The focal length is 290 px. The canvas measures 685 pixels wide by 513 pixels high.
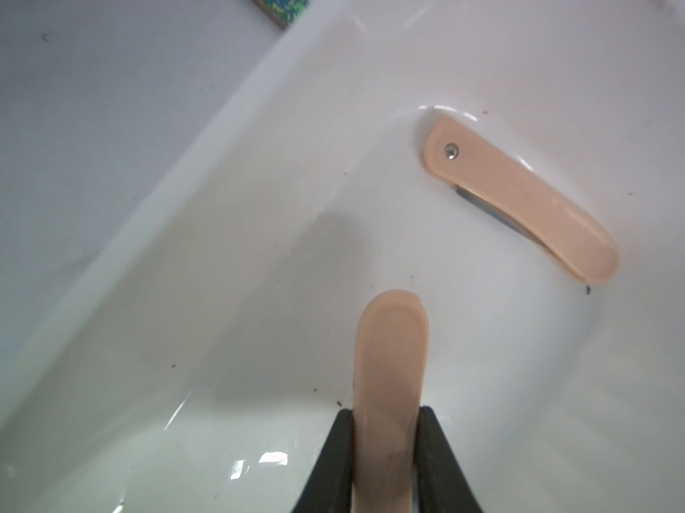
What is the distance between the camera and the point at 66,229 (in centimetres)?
11.1

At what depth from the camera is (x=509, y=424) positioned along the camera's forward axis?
11.9 centimetres

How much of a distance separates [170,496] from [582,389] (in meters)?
0.168

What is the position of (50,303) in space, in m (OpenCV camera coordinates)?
(-0.100, 0.015, 0.111)

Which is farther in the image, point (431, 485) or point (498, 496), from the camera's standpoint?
point (498, 496)

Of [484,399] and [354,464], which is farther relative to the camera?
[484,399]

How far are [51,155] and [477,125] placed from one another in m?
0.155

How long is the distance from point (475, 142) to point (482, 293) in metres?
0.058

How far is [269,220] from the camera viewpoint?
0.111 meters

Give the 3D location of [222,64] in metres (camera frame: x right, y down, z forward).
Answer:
(-0.044, -0.067, 0.112)

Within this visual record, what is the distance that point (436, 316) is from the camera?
0.380ft

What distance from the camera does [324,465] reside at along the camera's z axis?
0.070m

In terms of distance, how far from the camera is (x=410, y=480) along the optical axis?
8.0 centimetres

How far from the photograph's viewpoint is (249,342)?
111mm

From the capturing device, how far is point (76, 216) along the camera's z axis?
0.365 ft
